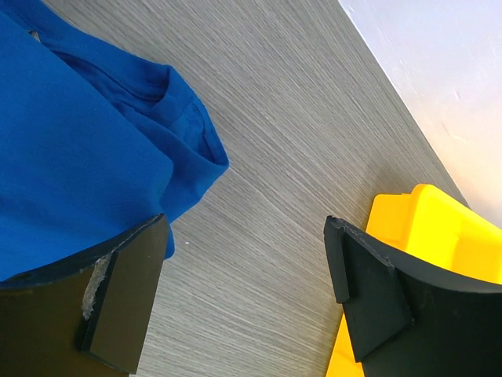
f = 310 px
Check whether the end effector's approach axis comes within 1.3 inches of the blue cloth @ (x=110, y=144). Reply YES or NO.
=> NO
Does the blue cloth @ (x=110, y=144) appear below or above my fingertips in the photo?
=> above
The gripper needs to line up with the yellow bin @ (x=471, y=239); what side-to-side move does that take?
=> 12.5 inches to the right
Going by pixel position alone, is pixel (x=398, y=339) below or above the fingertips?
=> below
